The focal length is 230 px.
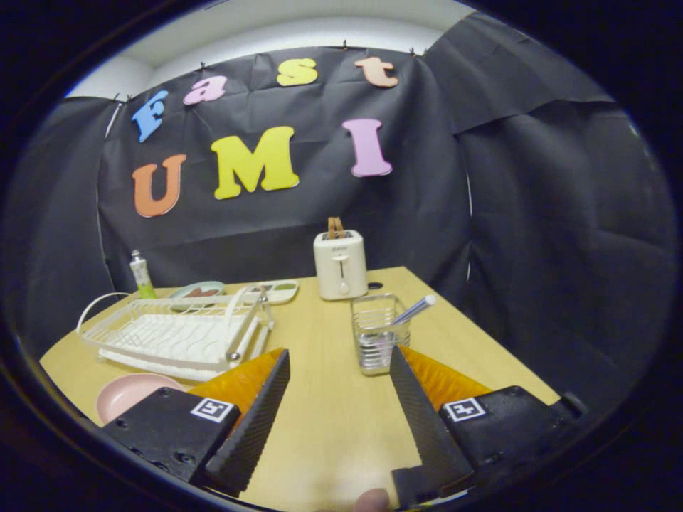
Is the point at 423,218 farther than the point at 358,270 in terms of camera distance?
Yes

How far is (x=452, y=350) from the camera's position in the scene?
0.298m

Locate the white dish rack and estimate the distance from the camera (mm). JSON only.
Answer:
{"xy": [179, 335], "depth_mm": 370}

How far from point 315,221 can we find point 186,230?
53.9 centimetres

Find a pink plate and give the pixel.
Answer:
(129,393)

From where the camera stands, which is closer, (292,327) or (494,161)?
(292,327)

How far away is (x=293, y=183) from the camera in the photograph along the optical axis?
2.661ft

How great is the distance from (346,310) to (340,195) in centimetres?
52.8

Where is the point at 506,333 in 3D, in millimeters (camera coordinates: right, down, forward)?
(658, 348, 686)

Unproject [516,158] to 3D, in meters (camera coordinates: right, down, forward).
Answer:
(0.590, -0.384, 0.531)

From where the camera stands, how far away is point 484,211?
778 mm

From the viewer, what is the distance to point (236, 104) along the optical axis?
700 millimetres

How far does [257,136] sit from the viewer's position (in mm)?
754

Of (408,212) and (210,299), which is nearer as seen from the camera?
(210,299)

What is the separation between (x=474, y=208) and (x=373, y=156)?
490 millimetres

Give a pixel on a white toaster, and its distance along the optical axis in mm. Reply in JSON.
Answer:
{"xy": [341, 264], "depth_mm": 530}

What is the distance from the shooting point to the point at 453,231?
0.895 m

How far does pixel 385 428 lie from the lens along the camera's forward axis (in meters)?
0.175

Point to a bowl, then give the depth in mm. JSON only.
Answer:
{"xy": [198, 291], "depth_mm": 648}

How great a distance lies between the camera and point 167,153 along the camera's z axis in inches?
27.09

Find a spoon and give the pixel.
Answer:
(413,310)

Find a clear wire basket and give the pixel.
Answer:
(378, 335)

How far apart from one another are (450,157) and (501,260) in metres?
0.539
